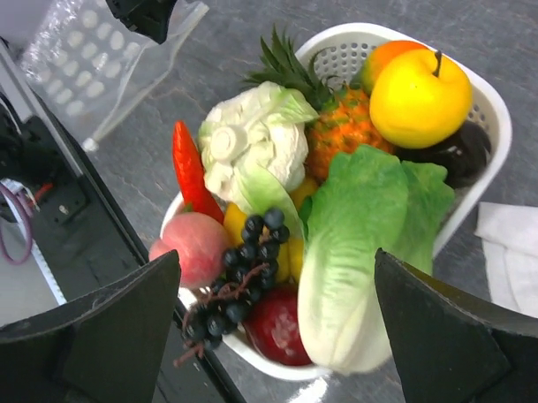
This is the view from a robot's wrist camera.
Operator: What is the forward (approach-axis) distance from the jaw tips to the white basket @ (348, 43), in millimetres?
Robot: 314 mm.
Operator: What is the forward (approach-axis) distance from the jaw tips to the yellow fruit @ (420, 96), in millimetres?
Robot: 154 mm.
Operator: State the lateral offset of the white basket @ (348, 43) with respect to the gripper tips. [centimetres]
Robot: Right by 8.0 cm.
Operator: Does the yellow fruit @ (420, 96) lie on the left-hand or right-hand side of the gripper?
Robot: Right.
